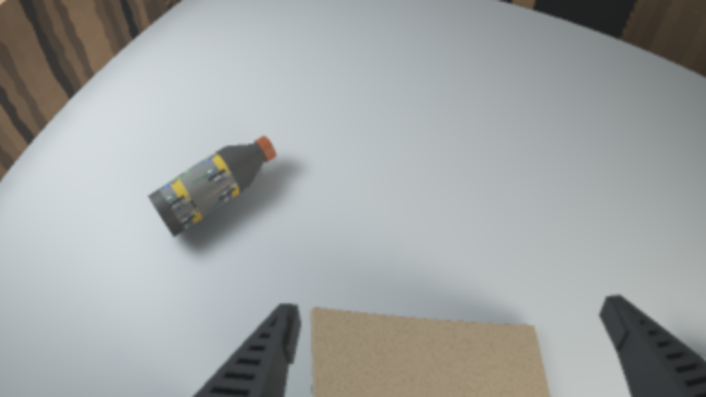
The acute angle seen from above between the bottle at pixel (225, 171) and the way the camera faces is 50 degrees.
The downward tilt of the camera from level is 54 degrees.
